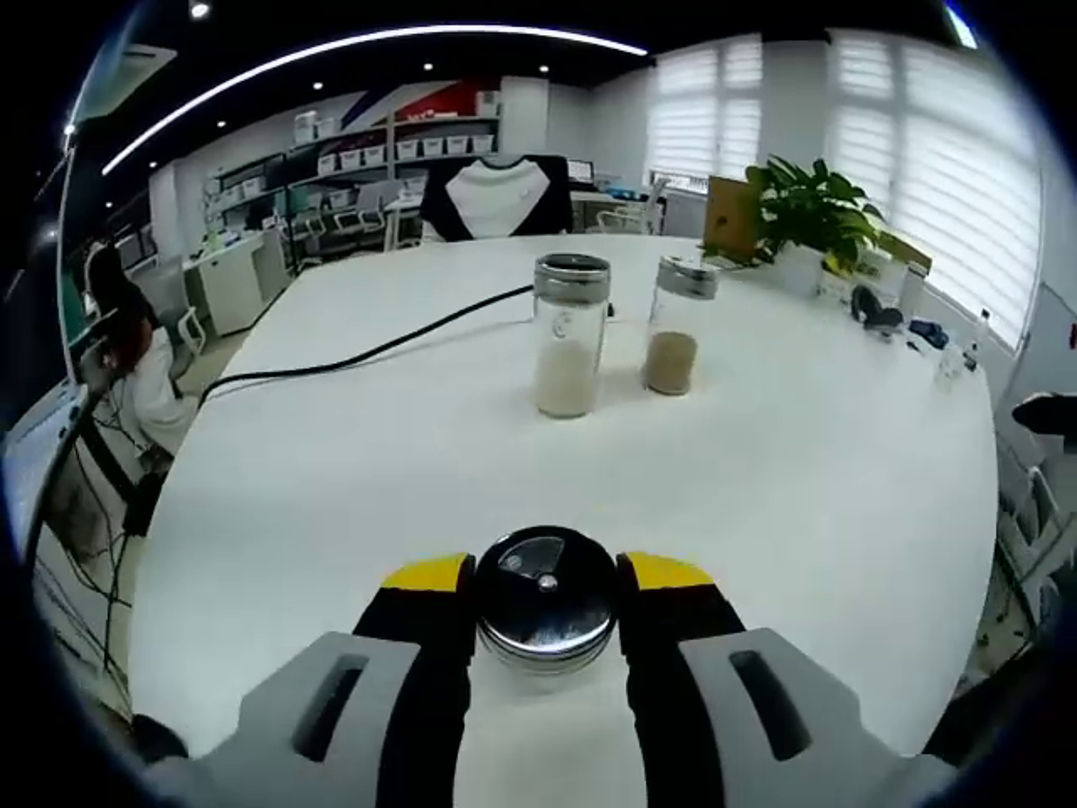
Q: With col = 1 - int(2 * x / width), which index would the potted plant at (813, 223) get, column 1 or column 0? Answer in JSON.
A: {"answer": "column 0"}
Q: Relative to the potted plant at (813, 223), does the glossy metal lid at (547, 579) belong to the background or the foreground of the shot? Answer in JSON.
A: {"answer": "the foreground"}
Q: With the camera turned upside down around its lens axis, which side of the potted plant at (813, 223) would the glossy metal lid at (547, 579) be on, right or left? Answer in JSON.
A: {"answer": "right"}
Q: A rangefinder aimed at the seasoning bottle at (569, 281) accidentally measured the glossy metal lid at (547, 579) instead. Is the resulting reading for the seasoning bottle at (569, 281) too high or too low? Answer in JSON.
A: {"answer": "too low"}
Q: If the robot must leave behind whichever item appears nearer the top of the photo, which of the glossy metal lid at (547, 579) or the seasoning bottle at (569, 281) does it take? Answer in JSON.
A: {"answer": "the glossy metal lid"}
